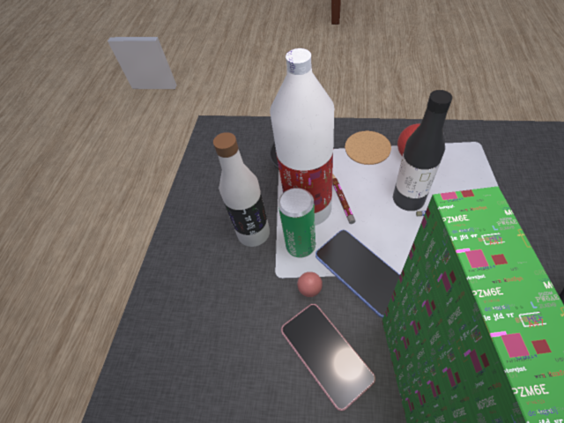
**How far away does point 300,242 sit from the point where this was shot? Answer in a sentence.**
Relative to the camera, point 300,242 sits at a depth of 57.4 cm.

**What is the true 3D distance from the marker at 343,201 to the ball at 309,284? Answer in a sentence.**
The straight-line distance between the marker at 343,201 and the ball at 309,284 is 18.7 cm.

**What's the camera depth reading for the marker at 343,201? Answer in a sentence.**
The depth of the marker at 343,201 is 66.5 cm.

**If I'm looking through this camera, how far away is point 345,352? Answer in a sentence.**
In this image, the depth of point 345,352 is roughly 51.9 cm.

